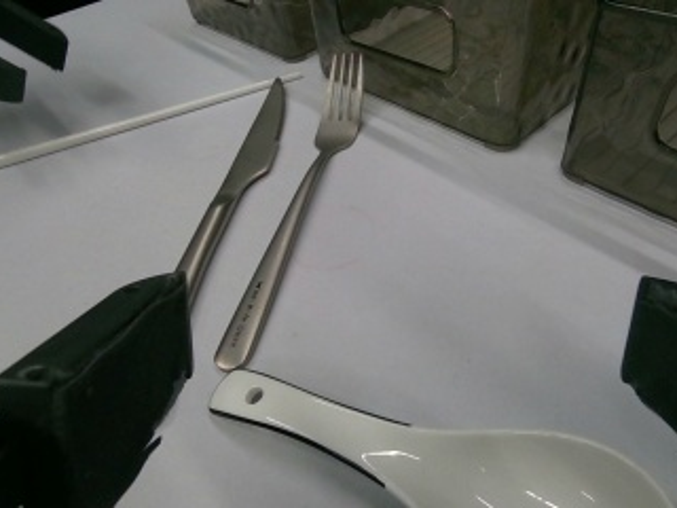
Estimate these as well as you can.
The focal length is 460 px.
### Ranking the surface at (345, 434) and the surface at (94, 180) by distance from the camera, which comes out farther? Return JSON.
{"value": "surface at (94, 180)"}

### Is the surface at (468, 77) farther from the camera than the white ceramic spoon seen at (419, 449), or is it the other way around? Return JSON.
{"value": "surface at (468, 77)"}

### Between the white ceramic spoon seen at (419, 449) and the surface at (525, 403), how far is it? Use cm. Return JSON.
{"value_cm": 4.0}

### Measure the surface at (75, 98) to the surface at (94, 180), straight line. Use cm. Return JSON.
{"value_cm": 12.0}

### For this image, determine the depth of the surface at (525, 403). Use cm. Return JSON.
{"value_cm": 14.1}

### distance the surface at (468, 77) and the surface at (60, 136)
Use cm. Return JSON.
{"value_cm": 26.0}

